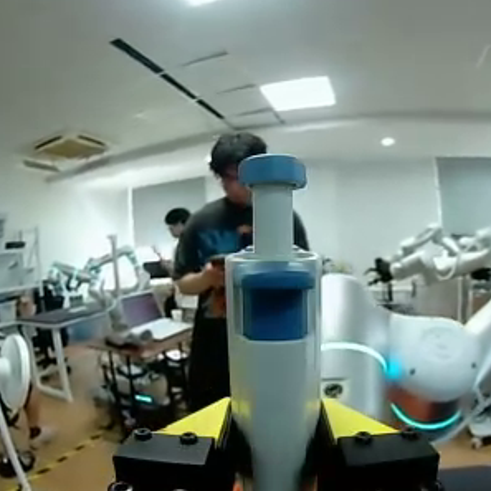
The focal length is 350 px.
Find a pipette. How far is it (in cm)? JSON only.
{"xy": [273, 354], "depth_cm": 9.1}
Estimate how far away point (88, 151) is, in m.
3.718
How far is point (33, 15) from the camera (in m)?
1.210
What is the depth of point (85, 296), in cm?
328.1
